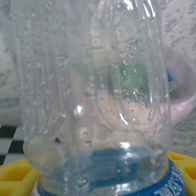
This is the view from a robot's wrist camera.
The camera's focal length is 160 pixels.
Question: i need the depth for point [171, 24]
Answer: ~0.518 m.

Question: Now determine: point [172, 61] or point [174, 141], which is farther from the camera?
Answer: Point [174, 141].

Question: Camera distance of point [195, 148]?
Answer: ~0.535 m.

